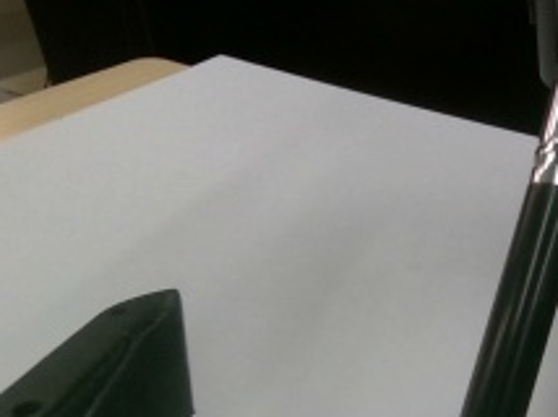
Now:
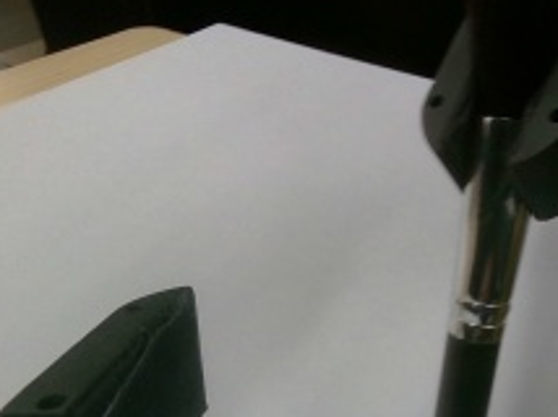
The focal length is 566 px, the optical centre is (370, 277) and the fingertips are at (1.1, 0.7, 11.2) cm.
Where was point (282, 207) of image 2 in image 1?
[282, 227]
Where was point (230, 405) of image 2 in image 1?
[221, 411]
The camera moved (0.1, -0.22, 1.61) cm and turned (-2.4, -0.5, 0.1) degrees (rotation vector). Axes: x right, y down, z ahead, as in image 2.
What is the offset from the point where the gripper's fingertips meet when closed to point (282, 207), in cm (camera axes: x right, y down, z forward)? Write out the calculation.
In image 1: (282, 227)
Lens distortion: small
Without the rotation = (282, 227) rotated by (2.4, 0.5, -0.1) degrees = (287, 203)
Disparity in x = 287 - 282 = 5 px, too small to triangulate
Depth ≈ 33.0 cm
Right of the camera = (x - centre x) * depth / focal length = (282 - 370) * 33.0 / 566 = -5.1 cm
Down from the camera = (y - centre y) * depth / focal length = (207 - 277) * 33.0 / 566 = -4.1 cm
Offset = (right, down, depth) - fingertips = (-5.1, -4.1, 33.0) - (1.1, 0.7, 11.2) = (-6.2, -4.8, 21.8) cm
Would closing now pinch that exact spot? no
